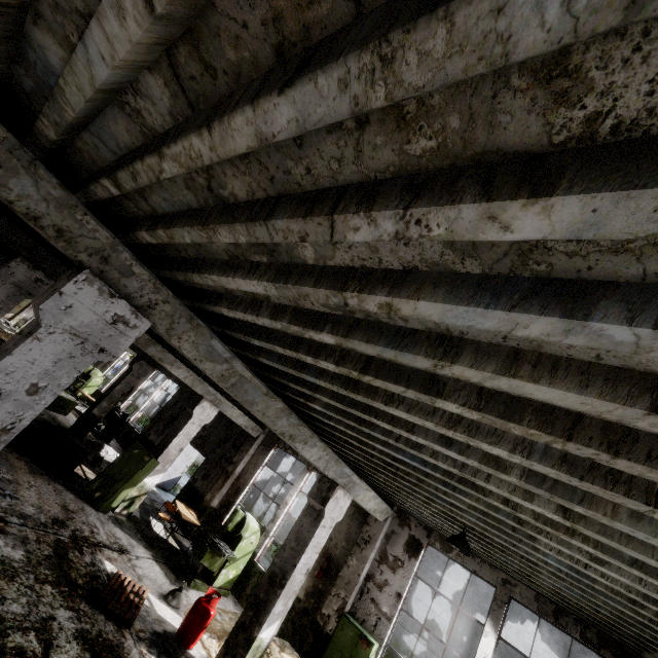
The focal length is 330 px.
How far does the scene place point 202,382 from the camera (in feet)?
35.5

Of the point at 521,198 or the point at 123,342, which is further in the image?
the point at 123,342

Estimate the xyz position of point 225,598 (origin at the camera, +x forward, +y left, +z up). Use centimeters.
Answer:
(923, 290, -758)

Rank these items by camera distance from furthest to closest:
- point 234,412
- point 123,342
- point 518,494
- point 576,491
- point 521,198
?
point 234,412, point 123,342, point 518,494, point 576,491, point 521,198

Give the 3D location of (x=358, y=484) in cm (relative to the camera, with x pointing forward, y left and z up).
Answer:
(762, -68, -361)

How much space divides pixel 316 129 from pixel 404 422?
297 cm

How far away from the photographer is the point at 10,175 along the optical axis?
277 cm

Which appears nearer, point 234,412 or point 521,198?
point 521,198

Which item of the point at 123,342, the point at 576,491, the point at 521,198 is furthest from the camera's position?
the point at 123,342

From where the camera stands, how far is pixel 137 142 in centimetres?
234

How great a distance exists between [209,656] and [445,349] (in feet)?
27.5

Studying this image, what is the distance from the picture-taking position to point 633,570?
2.89 meters

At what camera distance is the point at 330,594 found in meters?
8.48

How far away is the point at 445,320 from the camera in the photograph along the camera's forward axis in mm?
1675

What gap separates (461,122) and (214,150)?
3.88 ft

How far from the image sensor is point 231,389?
188 inches

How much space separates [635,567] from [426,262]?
3462 mm

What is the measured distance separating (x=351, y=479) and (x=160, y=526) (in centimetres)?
767

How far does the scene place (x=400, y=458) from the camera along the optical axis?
14.8 feet

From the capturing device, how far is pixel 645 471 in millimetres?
1719

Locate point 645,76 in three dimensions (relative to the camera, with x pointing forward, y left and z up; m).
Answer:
(0.80, -0.77, 0.61)

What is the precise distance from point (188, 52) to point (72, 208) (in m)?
2.33

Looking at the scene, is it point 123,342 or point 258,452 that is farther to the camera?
point 258,452
